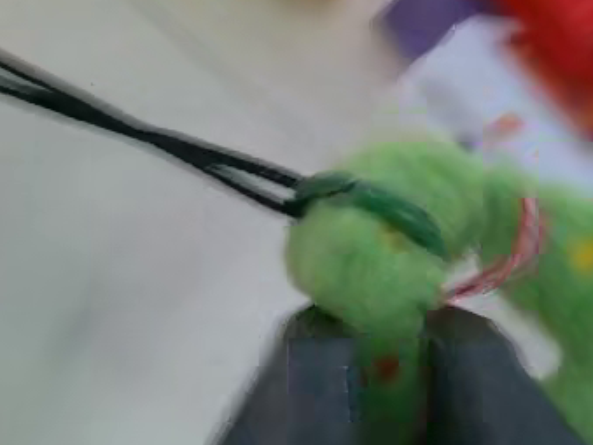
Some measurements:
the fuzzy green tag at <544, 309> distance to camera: 0.10 m
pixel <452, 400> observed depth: 0.07 m
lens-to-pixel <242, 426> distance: 0.07 m
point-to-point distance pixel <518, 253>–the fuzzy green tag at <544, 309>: 0.01 m
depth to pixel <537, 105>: 0.31 m
